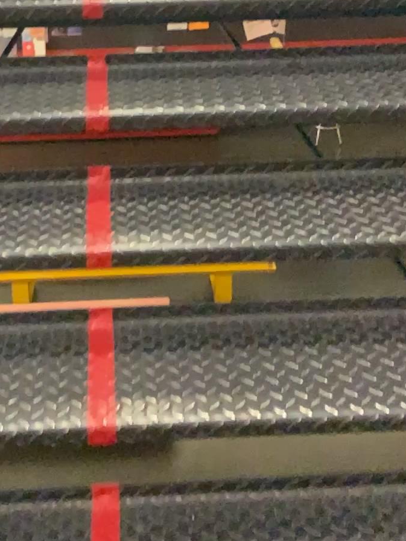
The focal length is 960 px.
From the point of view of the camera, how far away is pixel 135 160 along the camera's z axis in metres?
2.12

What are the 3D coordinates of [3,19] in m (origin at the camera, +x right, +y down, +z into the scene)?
(-0.47, -0.59, 2.22)

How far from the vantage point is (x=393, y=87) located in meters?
2.14

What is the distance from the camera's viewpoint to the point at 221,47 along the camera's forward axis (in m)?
2.26

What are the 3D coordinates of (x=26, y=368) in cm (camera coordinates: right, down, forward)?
(-32, 18, 179)

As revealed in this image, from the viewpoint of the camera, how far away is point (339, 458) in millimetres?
1758

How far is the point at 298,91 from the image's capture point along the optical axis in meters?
2.12

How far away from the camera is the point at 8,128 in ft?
6.96

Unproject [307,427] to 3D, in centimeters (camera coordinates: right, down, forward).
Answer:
(18, 26, 171)

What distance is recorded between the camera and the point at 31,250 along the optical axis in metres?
1.85

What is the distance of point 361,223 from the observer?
1917 mm

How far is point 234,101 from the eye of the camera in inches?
83.5

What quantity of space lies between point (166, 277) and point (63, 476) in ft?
1.36

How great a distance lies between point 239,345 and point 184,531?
0.36 metres
